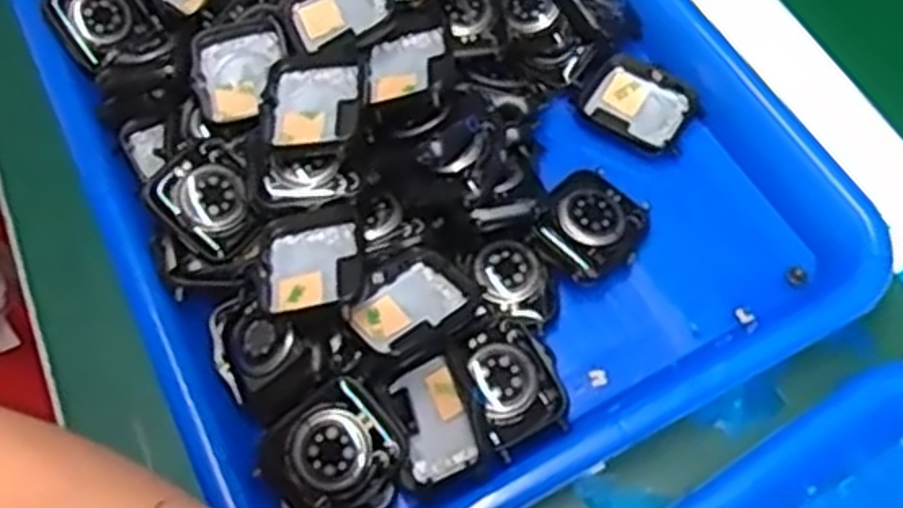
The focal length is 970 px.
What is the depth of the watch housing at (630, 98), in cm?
40.2
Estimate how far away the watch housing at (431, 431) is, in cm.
31.9
